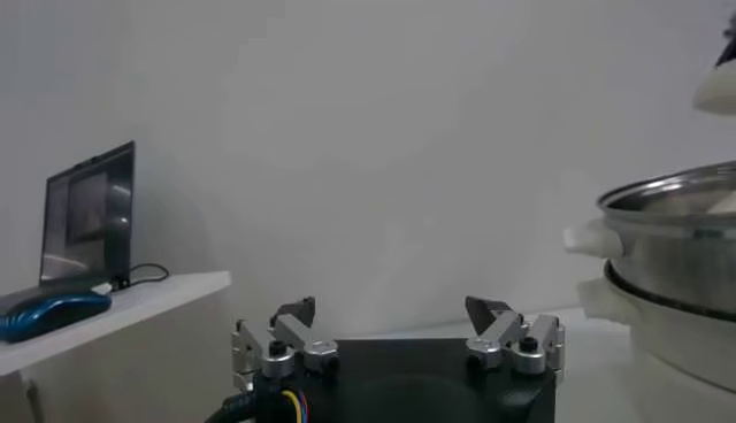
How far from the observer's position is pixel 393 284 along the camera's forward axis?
73.0 centimetres

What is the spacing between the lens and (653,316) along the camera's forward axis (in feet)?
0.96

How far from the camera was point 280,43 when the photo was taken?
723mm

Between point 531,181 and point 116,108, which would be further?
point 116,108

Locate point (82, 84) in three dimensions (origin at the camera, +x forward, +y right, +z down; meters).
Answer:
(0.853, -0.649, -0.302)

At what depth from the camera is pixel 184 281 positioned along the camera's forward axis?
21.50 inches

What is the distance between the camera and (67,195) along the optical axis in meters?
0.80

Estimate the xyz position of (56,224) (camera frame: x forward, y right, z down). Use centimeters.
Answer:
(81.5, -67.6, 1.5)

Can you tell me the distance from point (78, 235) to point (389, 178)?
0.63 metres

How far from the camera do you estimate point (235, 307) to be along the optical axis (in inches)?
32.37

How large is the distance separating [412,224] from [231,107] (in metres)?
0.43

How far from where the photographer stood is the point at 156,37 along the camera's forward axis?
790 mm

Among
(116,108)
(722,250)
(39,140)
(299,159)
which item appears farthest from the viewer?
(39,140)

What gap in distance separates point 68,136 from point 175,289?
662mm

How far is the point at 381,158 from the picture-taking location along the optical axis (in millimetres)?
705

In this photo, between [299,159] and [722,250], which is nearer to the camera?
[722,250]

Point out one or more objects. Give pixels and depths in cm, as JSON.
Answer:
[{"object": "laptop", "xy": [91, 215], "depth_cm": 73.3}]

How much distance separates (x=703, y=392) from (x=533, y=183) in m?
0.41
